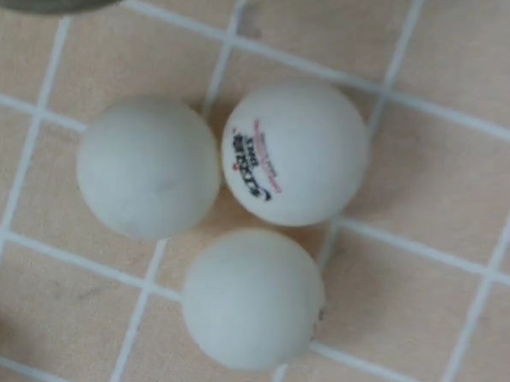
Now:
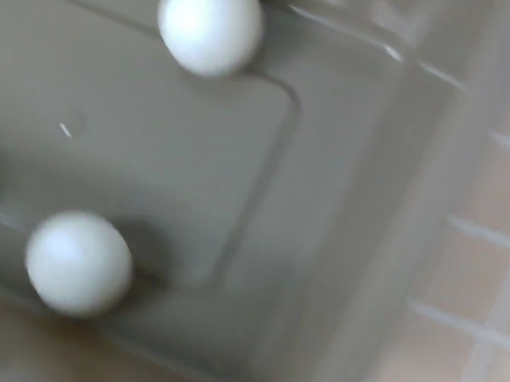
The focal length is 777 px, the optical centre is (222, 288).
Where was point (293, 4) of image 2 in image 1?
out of view
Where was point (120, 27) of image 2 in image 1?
out of view
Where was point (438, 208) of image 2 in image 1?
out of view
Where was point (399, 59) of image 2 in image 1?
out of view
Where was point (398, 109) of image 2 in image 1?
out of view
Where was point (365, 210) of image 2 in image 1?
out of view
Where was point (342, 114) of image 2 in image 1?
out of view
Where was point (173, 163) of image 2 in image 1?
out of view
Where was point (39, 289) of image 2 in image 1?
out of view
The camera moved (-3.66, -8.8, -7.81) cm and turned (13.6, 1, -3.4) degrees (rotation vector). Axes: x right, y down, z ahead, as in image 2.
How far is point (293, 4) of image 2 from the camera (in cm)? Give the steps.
In image 1: out of view, so can't triangulate
Estimated depth ≈ 33.0 cm
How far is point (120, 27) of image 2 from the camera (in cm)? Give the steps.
In image 1: out of view, so can't triangulate
Estimated depth ≈ 33.6 cm
